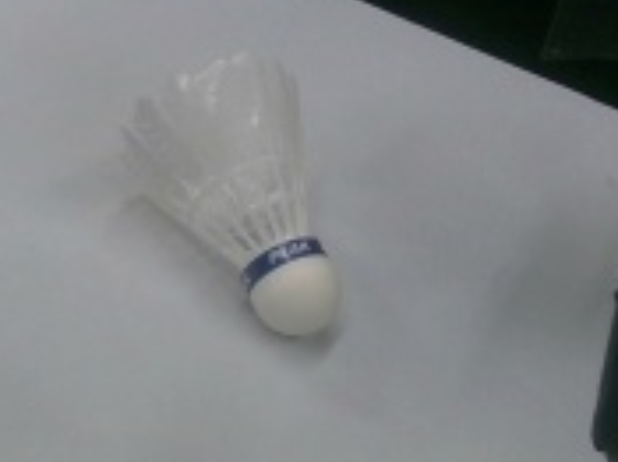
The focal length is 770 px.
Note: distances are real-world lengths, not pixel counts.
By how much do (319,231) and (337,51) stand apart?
0.531 feet

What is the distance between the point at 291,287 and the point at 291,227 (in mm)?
19

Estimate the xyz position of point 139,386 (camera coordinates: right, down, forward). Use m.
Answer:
(-0.045, 0.041, 0.196)

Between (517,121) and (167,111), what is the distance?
0.729 feet

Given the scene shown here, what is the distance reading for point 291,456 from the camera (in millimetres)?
194

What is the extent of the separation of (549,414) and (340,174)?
4.76 inches

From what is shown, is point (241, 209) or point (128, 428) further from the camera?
point (241, 209)

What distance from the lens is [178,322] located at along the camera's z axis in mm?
219

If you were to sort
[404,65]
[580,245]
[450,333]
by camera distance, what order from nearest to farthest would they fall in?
[450,333] < [580,245] < [404,65]

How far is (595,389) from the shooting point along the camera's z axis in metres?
0.25

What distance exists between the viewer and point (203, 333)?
218 millimetres

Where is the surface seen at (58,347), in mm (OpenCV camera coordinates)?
(-67, 31, 197)

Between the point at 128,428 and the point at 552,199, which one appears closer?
the point at 128,428

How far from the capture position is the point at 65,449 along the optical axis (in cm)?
17.4

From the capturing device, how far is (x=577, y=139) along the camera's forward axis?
1.300 feet

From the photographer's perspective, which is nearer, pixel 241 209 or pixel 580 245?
pixel 241 209

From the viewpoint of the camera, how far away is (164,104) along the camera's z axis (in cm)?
22.4

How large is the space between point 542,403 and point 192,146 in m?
0.13

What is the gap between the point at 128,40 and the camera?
0.35m

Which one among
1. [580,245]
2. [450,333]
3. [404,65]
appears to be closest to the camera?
[450,333]

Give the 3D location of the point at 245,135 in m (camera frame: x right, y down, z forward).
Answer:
(-0.019, -0.028, 0.227)

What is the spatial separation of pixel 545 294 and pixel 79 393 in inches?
6.68

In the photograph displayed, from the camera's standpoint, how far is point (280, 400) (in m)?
0.21
